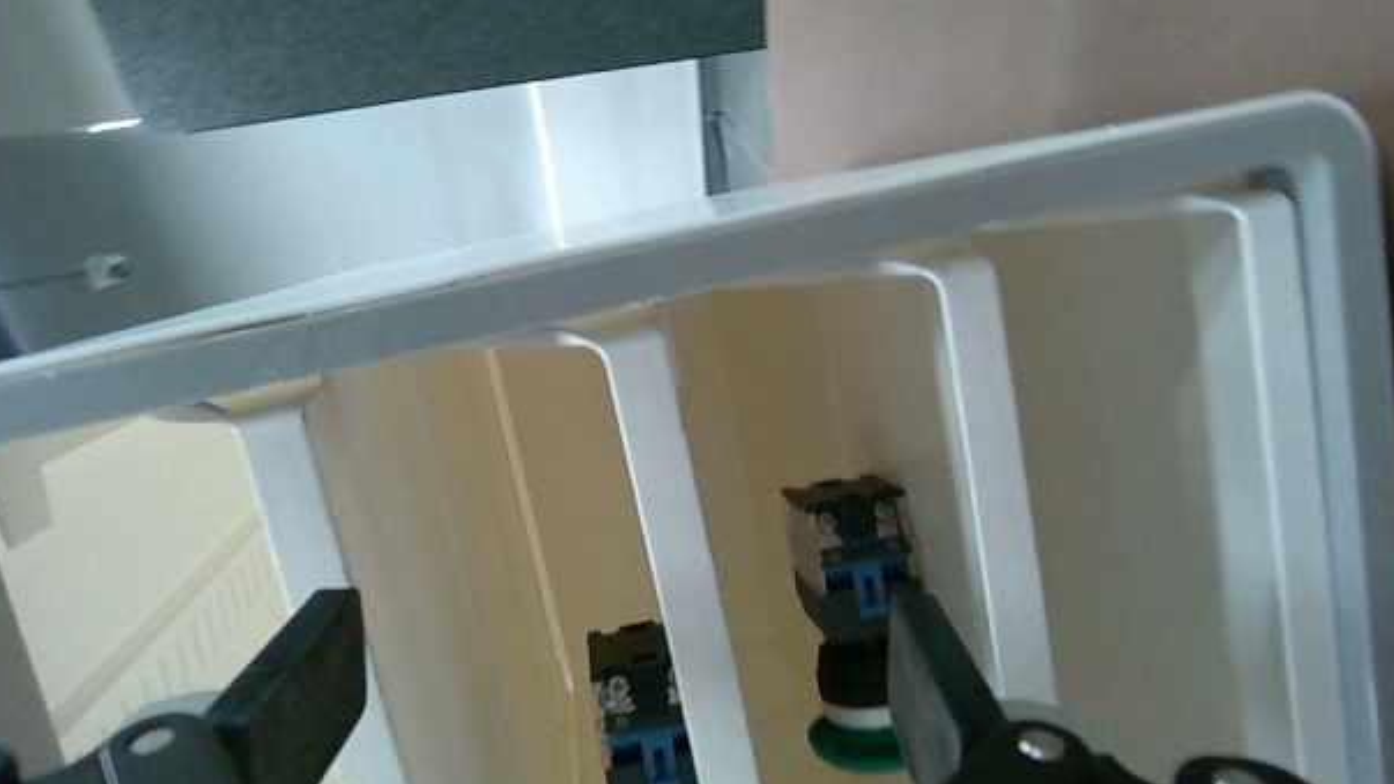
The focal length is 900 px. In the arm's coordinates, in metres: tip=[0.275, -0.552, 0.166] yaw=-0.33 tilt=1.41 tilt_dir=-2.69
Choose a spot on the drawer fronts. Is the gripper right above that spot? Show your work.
Drawer fronts: at (655, 505)
Spot straight below the gripper: (1357, 465)
Offset right in the picture ≈ -0.020 m
Offset up in the picture ≈ 0.010 m (measured in the arm's xy plane; from this camera angle, the point appears below the landing spot)
Picture right, in the arm's axes = (cos(yaw), sin(yaw)) = (cos(-0.33), sin(-0.33)) = (0.946, -0.324)
Picture up, in the arm's axes = (-sin(yaw), cos(yaw)) = (0.324, 0.946)
Move = offset right · picture right + offset up · picture up = -0.020 · (0.946, -0.324) + 0.010 · (0.324, 0.946) = (-0.016, 0.016) m
New position = tip + move = (0.275, -0.552) + (-0.016, 0.016) = (0.259, -0.536) m
Distance to move = √((-0.016)² + 0.016²) = 0.023 m
Lined up (within 0.02 m)? 0.023 ≥ 0.02, so no
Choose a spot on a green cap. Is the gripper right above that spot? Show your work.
Green cap: at (858, 741)
Spot straight below the gripper: (1357, 465)
Offset right in the picture ≈ 0.002 m
Offset up in the picture ≈ -0.110 m
Picture right, in the arm's axes = (cos(yaw), sin(yaw)) = (cos(-0.33), sin(-0.33)) = (0.946, -0.324)
Picture up, in the arm's axes = (-sin(yaw), cos(yaw)) = (0.324, 0.946)
Move = offset right · picture right + offset up · picture up = 0.002 · (0.946, -0.324) + (-0.110) · (0.324, 0.946) = (-0.034, -0.105) m
New position = tip + move = (0.275, -0.552) + (-0.034, -0.105) = (0.241, -0.657) m
Distance to move = √((-0.034)² + (-0.105)²) = 0.110 m
Lined up (within 0.02 m)? 0.110 ≥ 0.02, so no
